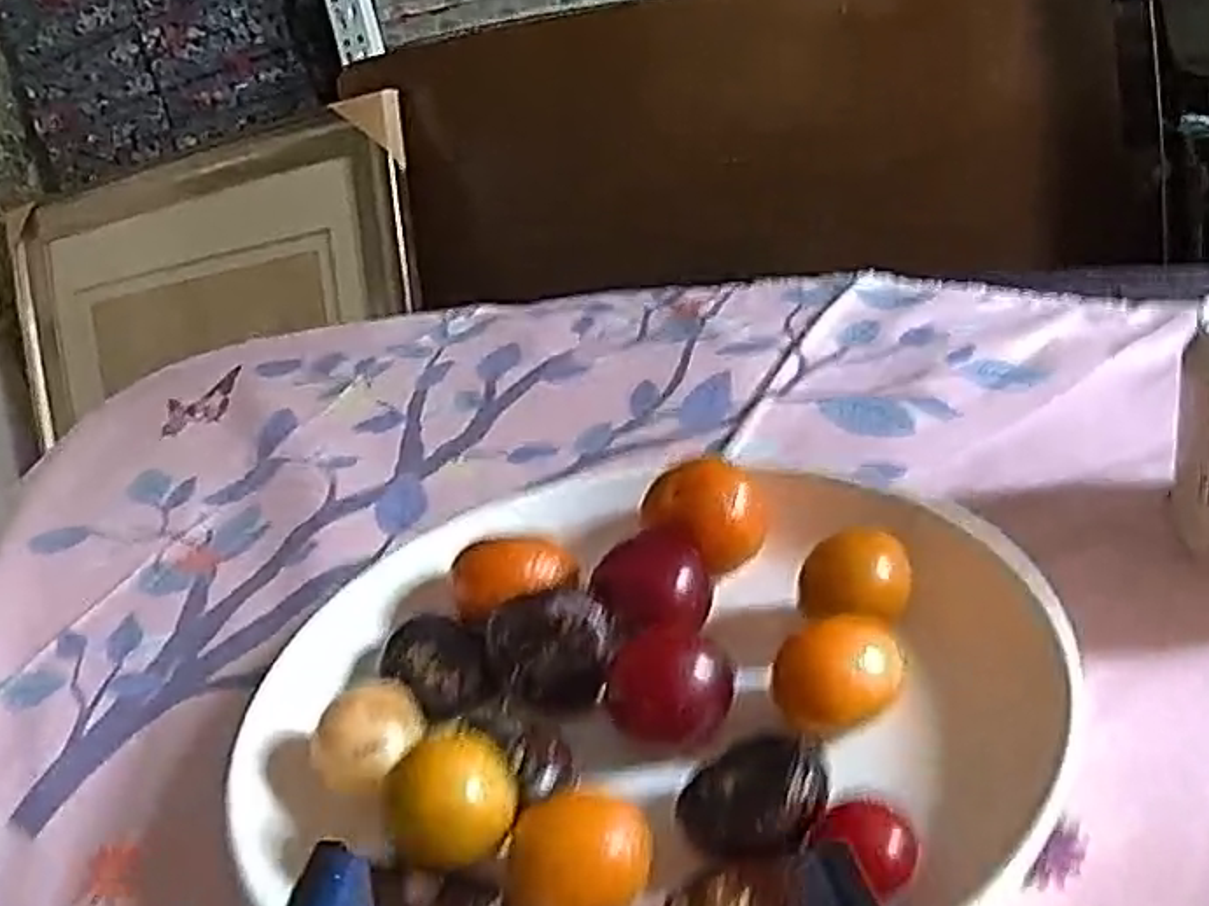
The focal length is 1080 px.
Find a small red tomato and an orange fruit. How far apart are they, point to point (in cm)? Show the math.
Small red tomato: pixel (672, 686), depth ≈ 31.3 cm
Orange fruit: pixel (838, 670), depth ≈ 30.6 cm
Difference in the image plane ≈ 4.8 cm
Depth difference = 31.3 - 30.6 = 0.7 cm
Distance = √(difference in the image plane² + depth difference²) = √(4.8² + 0.7²) = 4.9 cm
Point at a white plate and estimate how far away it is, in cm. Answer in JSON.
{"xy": [975, 742], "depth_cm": 30.2}
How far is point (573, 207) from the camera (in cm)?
119.5
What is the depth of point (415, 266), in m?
1.214
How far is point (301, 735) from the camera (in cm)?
34.8
